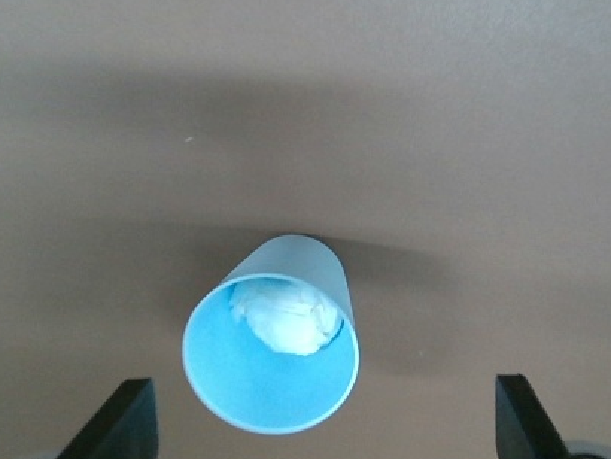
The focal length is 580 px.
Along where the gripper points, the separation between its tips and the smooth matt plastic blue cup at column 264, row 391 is 10.8 cm.
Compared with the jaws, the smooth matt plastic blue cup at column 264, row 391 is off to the left.
